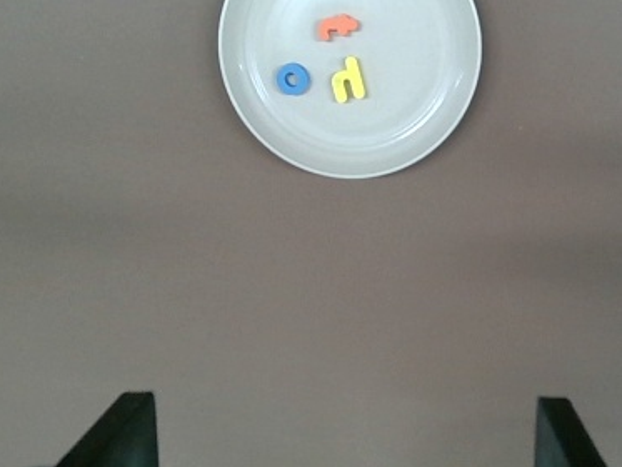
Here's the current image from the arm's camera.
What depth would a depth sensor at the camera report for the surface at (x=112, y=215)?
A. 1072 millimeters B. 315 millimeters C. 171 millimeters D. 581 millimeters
D
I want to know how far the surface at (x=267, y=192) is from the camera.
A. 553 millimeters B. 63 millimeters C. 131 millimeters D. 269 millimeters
A
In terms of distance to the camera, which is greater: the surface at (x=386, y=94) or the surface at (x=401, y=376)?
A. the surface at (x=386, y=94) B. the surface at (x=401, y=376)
B
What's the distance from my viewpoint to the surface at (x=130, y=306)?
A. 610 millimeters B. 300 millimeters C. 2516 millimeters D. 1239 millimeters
A
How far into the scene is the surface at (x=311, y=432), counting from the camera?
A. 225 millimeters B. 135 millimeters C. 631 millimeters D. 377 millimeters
C
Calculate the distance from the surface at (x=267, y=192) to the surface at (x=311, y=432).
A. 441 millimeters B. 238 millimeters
B
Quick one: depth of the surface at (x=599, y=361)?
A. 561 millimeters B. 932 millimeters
A
